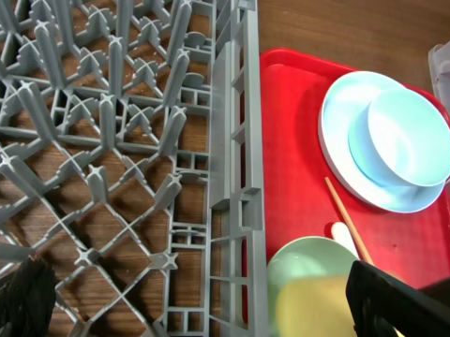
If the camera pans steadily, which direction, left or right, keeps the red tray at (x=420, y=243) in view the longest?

Right

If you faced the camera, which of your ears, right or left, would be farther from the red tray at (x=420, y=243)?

Right

